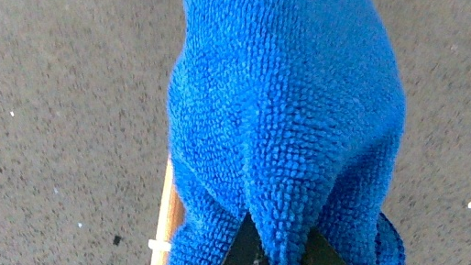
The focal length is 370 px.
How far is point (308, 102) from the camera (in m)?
0.094
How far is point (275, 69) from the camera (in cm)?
10.1
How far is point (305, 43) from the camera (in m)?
0.111
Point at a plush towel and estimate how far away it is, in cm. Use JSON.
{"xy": [284, 81], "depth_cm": 9.8}
